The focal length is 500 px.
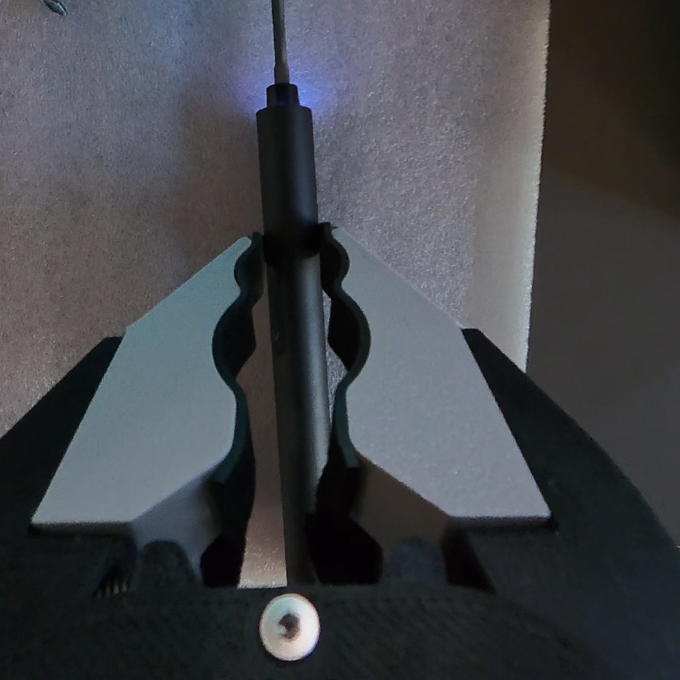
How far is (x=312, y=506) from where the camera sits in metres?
0.150

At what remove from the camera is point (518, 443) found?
0.079 m

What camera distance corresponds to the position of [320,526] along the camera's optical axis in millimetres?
152

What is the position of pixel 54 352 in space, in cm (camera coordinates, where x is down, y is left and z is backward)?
(0.4, 9.5, -16.0)

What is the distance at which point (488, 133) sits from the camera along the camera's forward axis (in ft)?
0.491

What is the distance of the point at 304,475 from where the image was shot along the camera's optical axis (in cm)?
14.8

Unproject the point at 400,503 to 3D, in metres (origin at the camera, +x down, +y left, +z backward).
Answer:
(0.021, -0.008, -0.071)

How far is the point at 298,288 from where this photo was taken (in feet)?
0.462

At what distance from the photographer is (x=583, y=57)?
149 mm

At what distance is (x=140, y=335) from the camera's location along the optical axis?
0.092m

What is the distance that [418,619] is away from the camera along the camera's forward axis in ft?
0.182

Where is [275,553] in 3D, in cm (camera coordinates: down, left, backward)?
(7.0, 2.3, -17.5)
